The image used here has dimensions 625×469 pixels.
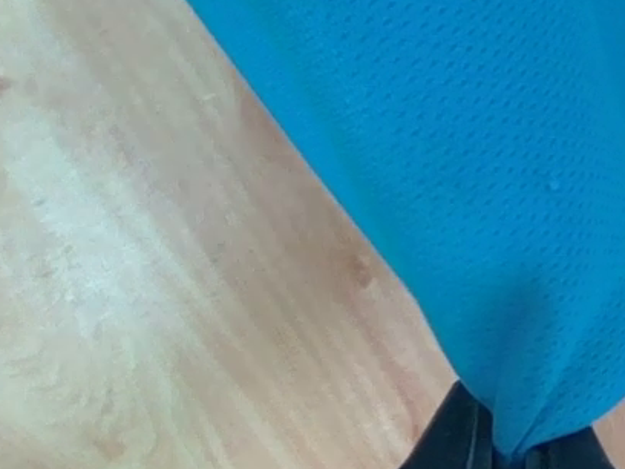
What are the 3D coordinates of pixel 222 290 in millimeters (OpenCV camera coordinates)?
(-23, 16, 286)

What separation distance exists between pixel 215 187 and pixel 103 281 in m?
0.041

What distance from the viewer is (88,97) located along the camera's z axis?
27.0 cm

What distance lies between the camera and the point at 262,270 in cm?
28.3

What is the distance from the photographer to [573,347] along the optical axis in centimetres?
12.5

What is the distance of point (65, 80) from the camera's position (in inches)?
10.59

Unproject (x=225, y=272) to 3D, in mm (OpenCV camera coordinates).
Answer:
(-22, 11, 284)

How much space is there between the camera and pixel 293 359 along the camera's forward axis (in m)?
0.291

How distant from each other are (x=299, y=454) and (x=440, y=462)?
201 mm

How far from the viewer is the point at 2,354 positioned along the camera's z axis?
293 millimetres

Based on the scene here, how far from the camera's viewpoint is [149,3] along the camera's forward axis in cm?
26.2

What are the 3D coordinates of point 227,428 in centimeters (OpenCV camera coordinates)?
(-2.4, 5.7, 29.9)

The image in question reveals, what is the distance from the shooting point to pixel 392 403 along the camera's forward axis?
295 millimetres

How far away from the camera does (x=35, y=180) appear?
0.277 m
